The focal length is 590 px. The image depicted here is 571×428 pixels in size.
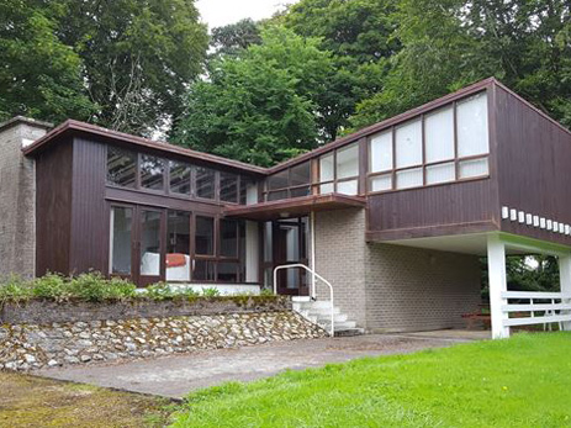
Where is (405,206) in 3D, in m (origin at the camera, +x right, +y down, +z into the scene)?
(2.63, -0.16, 13.04)

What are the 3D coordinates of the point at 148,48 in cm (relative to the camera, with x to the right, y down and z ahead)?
(-613, -740, 2614)

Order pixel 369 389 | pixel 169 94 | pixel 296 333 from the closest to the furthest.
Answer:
pixel 369 389 → pixel 296 333 → pixel 169 94

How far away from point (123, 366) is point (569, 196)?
1164 centimetres

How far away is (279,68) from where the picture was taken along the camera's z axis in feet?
85.8

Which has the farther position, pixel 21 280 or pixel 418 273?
pixel 418 273

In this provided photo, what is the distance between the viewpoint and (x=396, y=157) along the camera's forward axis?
1340 cm

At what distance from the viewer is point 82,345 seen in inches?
340

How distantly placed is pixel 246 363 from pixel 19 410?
11.1 ft

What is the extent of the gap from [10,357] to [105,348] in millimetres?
1346

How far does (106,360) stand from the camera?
851 centimetres

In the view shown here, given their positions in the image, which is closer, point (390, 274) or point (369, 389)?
point (369, 389)

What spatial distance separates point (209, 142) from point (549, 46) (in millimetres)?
13545

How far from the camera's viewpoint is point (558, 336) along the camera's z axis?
1137cm

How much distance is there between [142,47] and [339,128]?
31.7 feet

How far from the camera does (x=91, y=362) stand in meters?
8.37

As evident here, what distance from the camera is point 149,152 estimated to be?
13589 millimetres

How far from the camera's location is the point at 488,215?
38.2 feet

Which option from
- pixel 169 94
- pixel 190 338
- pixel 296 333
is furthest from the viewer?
pixel 169 94

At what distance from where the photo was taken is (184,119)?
86.7 feet

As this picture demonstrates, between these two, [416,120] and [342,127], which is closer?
[416,120]

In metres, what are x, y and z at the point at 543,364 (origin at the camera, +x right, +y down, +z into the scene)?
(3.07, 1.80, 7.11)

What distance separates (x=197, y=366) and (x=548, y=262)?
1606 centimetres
